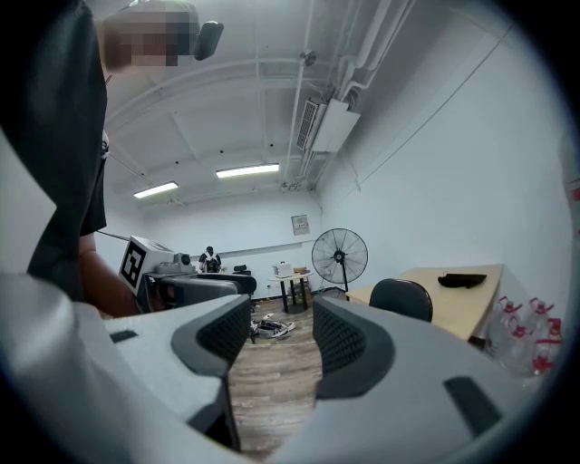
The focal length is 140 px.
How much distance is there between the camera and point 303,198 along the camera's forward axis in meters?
4.21

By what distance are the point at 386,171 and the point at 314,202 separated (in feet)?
8.87

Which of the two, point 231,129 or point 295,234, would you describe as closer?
point 231,129

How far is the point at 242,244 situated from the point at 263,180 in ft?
6.26

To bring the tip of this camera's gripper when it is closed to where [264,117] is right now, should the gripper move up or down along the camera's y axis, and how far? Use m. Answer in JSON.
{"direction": "up", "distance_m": 2.026}

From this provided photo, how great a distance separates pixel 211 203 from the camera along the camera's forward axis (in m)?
3.94

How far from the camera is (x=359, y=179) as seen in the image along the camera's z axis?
7.141 ft

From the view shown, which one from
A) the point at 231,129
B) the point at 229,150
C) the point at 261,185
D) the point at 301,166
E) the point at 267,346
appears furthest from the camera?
the point at 261,185

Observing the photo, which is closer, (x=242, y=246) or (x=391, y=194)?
(x=391, y=194)

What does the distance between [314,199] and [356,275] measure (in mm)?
2992

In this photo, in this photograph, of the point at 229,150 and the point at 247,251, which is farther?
the point at 247,251

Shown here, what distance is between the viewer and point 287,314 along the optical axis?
2564 mm

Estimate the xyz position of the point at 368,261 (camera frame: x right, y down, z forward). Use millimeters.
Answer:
(1587, 528, 2218)

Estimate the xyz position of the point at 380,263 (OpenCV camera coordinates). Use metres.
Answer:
(1.618, 0.504, 1.925)

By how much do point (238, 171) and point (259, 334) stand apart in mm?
2897

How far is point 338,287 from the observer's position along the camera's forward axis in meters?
3.52

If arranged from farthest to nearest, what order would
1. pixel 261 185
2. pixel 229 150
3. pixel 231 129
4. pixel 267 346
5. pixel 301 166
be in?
1. pixel 261 185
2. pixel 301 166
3. pixel 229 150
4. pixel 231 129
5. pixel 267 346

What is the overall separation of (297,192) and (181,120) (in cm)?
349.4

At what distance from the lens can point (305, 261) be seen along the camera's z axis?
3.92m

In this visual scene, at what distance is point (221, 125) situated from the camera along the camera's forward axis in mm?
2039

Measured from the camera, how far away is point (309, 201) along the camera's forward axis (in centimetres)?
420.8

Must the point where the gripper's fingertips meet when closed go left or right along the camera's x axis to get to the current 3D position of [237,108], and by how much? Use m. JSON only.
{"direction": "left", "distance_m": 0.727}

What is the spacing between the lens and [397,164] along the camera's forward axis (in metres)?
1.34

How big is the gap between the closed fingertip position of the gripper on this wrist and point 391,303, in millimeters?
891

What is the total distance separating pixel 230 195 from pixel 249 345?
386.1cm

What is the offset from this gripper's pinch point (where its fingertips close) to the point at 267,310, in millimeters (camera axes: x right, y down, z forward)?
(-303, 1746, 2794)

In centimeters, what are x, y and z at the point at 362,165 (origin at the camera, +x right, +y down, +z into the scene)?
(139.0, -115.8, 201.5)
